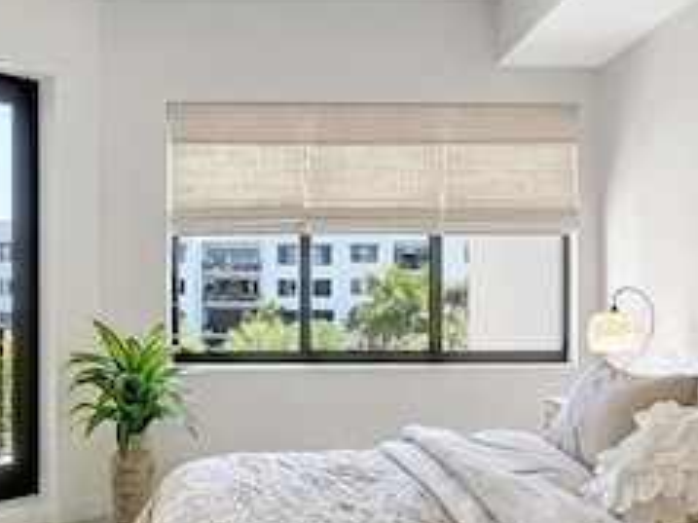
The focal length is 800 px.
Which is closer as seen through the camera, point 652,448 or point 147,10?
point 652,448

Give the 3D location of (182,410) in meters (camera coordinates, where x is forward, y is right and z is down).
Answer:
(3.96, -0.86, 0.76)

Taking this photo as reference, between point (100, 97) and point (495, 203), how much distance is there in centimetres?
213

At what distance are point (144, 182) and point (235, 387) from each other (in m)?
1.16

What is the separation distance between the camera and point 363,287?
4.35m

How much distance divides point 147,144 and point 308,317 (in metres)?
1.24

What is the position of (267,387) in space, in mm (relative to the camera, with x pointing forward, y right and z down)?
(4120, -444, 656)

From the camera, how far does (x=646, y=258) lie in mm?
3813

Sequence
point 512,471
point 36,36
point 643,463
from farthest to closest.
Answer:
1. point 36,36
2. point 512,471
3. point 643,463

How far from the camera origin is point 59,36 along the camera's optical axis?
3.85 metres

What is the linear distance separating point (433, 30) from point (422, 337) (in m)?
1.62

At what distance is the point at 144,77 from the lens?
4065mm

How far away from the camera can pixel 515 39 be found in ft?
12.9

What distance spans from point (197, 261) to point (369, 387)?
3.71ft

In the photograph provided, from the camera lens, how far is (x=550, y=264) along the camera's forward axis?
452cm

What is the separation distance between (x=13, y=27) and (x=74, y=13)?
14.5 inches

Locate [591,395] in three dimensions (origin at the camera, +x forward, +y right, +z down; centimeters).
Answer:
(256, 74, 42)

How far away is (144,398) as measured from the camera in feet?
12.0

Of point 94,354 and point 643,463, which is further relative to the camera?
point 94,354

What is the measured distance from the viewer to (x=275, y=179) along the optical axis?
416cm

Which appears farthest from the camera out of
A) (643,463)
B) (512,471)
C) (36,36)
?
(36,36)

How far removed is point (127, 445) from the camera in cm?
363
